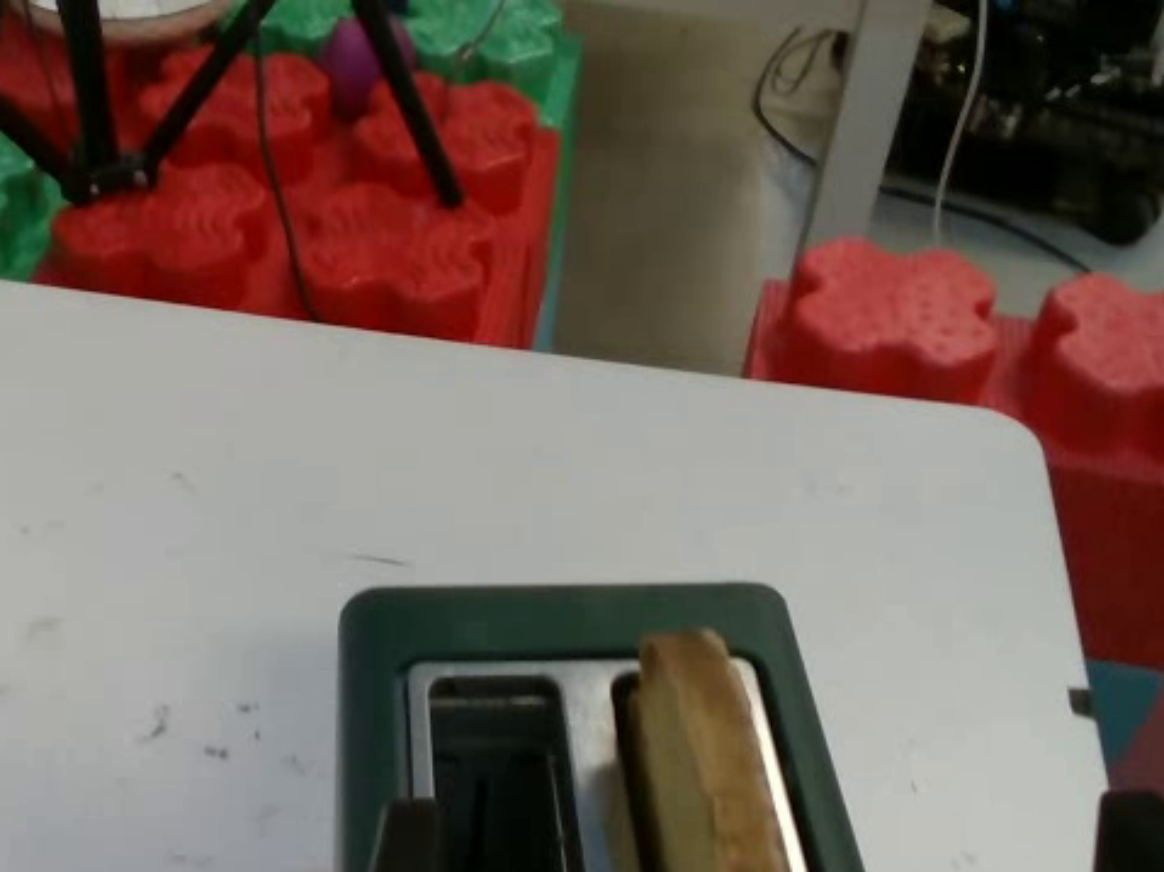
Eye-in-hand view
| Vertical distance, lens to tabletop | 46.1 cm |
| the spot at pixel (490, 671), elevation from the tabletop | 16.6 cm |
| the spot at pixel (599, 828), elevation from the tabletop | 16.7 cm |
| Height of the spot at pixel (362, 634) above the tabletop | 16.4 cm |
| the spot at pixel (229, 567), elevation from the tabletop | 0.0 cm |
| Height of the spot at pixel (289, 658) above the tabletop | 0.0 cm |
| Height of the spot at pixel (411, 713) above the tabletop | 16.3 cm |
